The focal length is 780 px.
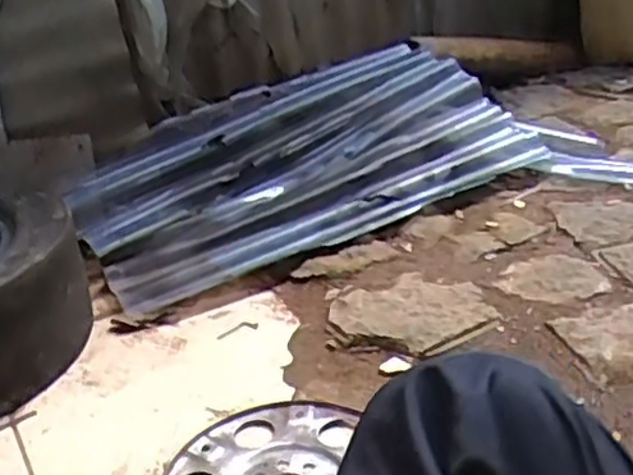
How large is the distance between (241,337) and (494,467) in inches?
30.05

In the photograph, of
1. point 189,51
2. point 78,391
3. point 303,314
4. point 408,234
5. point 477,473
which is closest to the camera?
point 477,473

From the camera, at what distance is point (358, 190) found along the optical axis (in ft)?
4.303

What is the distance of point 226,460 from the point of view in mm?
865

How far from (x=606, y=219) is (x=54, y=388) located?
86.2cm

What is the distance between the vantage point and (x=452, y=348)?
1.009m

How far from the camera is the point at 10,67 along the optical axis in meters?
1.224

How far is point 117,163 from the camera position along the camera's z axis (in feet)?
4.289

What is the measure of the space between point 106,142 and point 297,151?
1.049 feet

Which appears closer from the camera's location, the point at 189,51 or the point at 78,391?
the point at 78,391

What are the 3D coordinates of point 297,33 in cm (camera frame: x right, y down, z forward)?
(-3.8, -41.7, 164.3)

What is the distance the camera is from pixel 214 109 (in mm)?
1421

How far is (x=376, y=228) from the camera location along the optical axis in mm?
1259

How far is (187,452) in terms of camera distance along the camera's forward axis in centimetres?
88.2

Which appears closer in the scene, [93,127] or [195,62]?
[93,127]

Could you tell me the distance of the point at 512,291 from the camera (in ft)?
3.625

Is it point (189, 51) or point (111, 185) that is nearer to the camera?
point (111, 185)

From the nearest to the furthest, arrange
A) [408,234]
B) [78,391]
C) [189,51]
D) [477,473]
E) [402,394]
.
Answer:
[477,473]
[402,394]
[78,391]
[408,234]
[189,51]

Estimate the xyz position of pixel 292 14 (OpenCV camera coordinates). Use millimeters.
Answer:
(-47, -444, 1601)

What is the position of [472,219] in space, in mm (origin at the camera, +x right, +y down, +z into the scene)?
(258, -29, 1283)

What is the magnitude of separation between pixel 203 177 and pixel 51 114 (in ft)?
0.839

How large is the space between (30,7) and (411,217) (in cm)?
65.7

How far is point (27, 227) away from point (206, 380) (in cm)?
31.3
